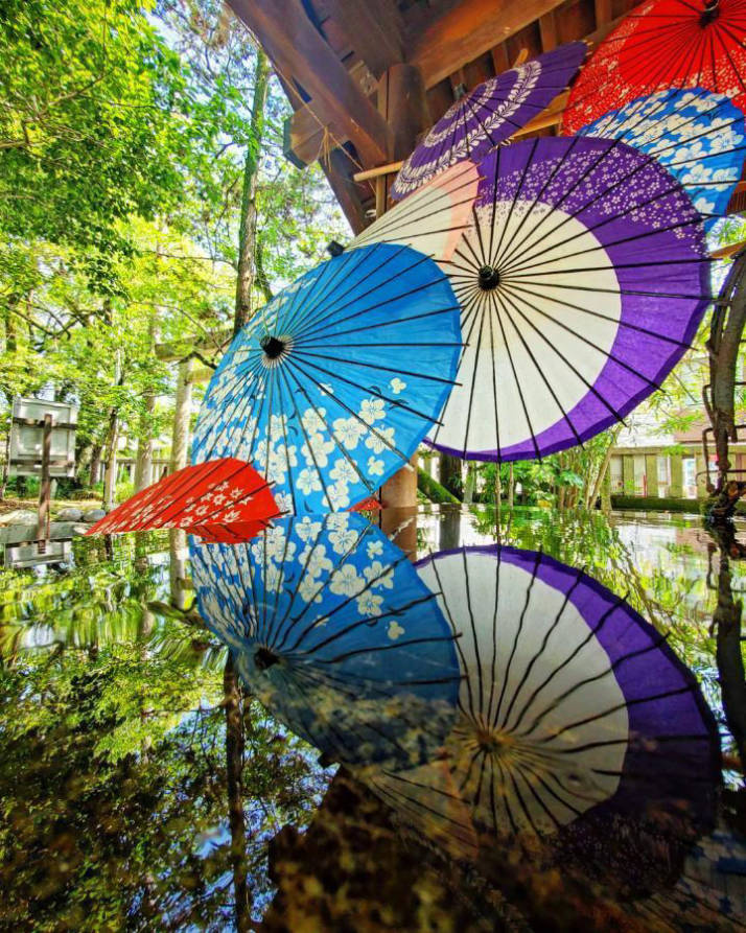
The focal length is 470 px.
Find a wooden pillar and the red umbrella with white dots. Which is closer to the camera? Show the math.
Wooden pillar: pixel (401, 142), depth ≈ 237.8 cm
Red umbrella with white dots: pixel (196, 500), depth ≈ 153.2 cm
Depths: 153.2 < 237.8
Closer to the camera: red umbrella with white dots
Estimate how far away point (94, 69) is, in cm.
262.4
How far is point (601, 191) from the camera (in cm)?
163.8
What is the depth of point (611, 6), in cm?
211.6
